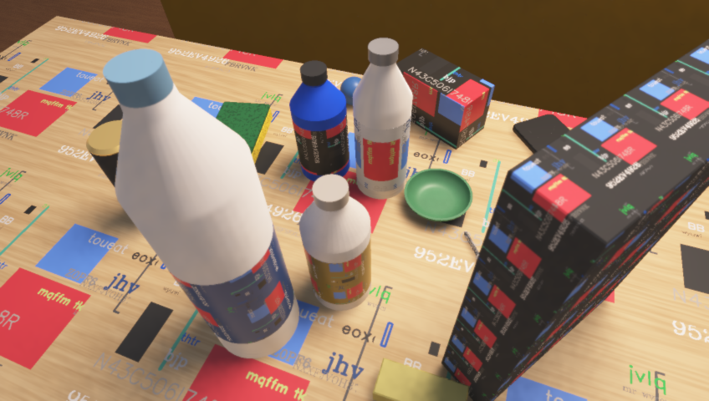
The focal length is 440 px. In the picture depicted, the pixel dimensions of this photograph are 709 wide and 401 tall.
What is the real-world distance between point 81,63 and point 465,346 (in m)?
0.813

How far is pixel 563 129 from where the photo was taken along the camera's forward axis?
2.036 feet

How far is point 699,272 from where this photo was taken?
1.579ft

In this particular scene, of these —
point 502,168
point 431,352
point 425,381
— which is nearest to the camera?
point 425,381

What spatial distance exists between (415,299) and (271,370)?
166mm

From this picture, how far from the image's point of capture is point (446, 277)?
0.489m

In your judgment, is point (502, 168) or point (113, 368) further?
point (502, 168)

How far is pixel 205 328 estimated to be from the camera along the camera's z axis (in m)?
0.462

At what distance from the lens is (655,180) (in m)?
0.206

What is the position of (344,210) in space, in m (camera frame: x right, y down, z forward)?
(-0.008, 0.008, 0.370)

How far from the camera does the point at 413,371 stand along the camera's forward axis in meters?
0.403

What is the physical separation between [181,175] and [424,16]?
0.820m

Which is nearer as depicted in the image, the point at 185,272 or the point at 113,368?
the point at 185,272

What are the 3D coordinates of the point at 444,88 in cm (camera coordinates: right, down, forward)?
(11.9, -14.9, 58.0)

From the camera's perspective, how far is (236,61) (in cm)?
77.3

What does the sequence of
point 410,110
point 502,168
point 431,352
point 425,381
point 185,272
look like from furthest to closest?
point 502,168, point 410,110, point 431,352, point 425,381, point 185,272

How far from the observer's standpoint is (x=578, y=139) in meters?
0.225

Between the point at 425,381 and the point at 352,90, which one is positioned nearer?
the point at 425,381

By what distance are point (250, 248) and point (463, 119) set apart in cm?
36.8

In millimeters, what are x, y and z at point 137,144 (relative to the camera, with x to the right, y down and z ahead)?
(-120, -31, 242)

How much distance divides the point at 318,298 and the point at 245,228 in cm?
19.8

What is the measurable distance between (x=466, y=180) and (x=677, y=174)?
37.2 centimetres

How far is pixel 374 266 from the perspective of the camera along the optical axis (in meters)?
0.502
